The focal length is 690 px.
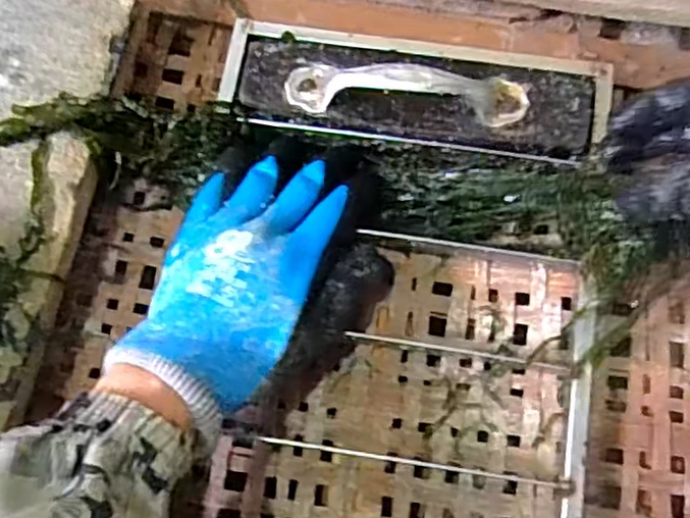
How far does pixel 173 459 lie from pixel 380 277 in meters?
0.173

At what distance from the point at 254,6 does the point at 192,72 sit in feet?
0.203

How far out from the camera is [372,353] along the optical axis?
1.365 feet

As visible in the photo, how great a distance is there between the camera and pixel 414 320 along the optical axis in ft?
1.383

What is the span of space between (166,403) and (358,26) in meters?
0.283

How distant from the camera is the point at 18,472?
0.279m

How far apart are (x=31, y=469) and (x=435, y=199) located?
25.5cm

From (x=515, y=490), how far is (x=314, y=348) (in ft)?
0.461

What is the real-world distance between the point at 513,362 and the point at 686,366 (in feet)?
0.332

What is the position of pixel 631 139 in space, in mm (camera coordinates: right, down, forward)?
(166, -70, 390)

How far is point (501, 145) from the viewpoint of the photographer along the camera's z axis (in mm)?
415

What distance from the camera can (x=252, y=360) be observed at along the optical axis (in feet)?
1.153

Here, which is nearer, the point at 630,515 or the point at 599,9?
the point at 630,515

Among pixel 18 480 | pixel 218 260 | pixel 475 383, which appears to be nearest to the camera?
pixel 18 480

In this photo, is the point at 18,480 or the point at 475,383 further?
the point at 475,383

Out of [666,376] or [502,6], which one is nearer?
[666,376]

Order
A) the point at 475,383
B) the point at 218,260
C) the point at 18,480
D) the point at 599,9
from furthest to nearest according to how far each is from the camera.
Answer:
the point at 599,9
the point at 475,383
the point at 218,260
the point at 18,480

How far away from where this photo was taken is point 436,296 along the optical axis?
426 millimetres

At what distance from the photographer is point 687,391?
389mm

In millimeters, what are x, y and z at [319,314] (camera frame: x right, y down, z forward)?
(-14, 30, 377)

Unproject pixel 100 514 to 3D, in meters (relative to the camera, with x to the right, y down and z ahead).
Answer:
(-0.093, 0.097, 0.268)

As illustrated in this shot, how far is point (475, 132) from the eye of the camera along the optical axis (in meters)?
0.417

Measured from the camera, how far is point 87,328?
1.391 feet
